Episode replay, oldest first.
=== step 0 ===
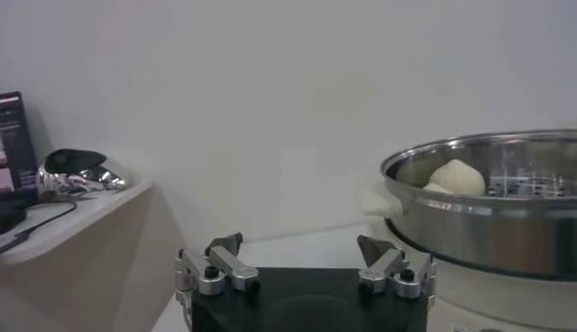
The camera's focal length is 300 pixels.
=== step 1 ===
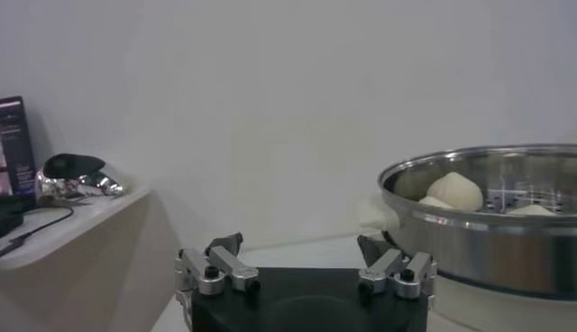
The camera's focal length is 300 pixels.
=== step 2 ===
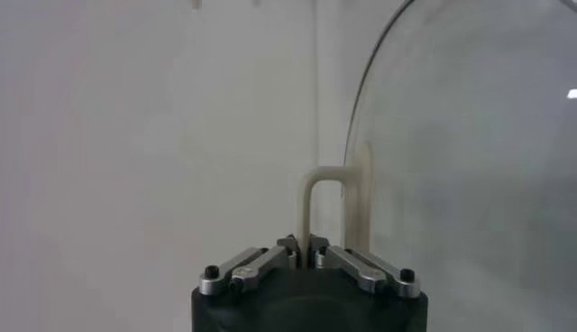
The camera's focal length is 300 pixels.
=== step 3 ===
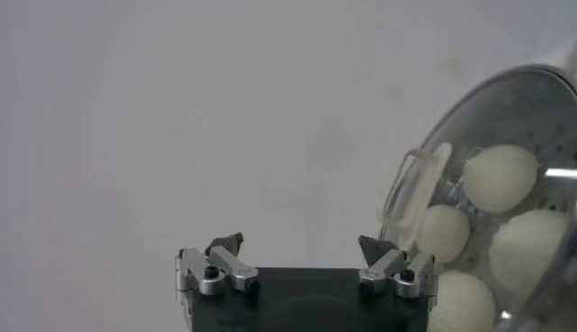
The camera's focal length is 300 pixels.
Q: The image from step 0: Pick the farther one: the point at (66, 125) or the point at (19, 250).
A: the point at (66, 125)
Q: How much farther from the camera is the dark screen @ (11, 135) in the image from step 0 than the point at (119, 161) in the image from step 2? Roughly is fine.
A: 118mm
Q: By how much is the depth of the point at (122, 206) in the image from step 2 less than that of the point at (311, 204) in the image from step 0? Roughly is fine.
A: 175mm
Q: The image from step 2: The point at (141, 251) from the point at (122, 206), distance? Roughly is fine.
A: 91mm
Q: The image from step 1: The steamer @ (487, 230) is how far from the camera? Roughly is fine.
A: 245mm
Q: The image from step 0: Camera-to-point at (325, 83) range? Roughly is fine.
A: 655mm
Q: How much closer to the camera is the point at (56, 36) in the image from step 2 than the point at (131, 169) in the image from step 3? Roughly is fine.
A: 106mm
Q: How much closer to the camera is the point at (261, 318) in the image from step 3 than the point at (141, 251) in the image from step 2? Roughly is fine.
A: 414mm
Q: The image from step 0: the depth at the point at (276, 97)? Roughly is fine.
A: 663mm
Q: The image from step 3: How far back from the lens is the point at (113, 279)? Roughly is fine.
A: 622mm
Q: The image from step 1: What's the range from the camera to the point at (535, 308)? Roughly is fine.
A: 242mm
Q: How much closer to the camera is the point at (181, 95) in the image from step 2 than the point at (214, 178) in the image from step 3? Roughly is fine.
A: 86mm
